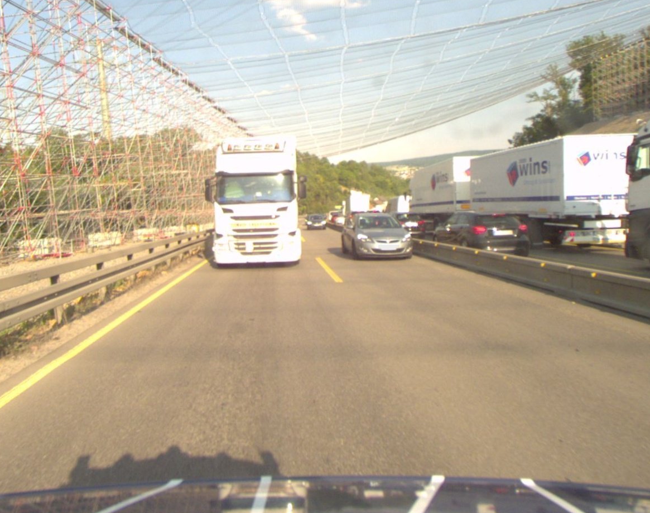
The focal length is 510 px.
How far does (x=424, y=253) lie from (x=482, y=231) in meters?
2.67

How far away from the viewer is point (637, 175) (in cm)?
1235

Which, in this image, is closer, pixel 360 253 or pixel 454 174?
pixel 360 253

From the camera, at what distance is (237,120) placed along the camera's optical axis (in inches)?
2983

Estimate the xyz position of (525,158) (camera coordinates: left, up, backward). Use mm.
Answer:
(-6810, 3430, -18395)

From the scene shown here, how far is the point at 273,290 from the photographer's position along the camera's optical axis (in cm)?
1098

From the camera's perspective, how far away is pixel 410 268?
14620 millimetres

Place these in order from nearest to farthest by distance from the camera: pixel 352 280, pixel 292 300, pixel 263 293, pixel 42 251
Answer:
1. pixel 292 300
2. pixel 263 293
3. pixel 352 280
4. pixel 42 251

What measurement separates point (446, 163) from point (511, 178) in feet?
23.2

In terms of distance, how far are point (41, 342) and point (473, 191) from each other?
20.1 meters

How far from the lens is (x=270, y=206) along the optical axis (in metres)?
14.8

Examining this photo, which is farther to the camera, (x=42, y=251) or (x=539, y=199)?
(x=42, y=251)

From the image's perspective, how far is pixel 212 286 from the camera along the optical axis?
11.8 metres

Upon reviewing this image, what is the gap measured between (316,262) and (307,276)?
3.40 m

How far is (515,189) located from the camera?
1928 cm

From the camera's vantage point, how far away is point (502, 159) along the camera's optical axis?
20060 mm

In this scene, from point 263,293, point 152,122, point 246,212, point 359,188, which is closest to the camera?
point 263,293

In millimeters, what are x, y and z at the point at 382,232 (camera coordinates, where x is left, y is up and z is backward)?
(-1748, 801, -16854)

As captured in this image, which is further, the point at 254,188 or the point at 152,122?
the point at 152,122

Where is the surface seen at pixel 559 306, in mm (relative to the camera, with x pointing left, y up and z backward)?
(-3751, -794, -8878)

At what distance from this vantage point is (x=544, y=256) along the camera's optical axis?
670 inches

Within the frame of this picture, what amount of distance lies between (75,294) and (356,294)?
5.29 meters

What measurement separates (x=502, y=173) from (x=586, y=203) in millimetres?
4282
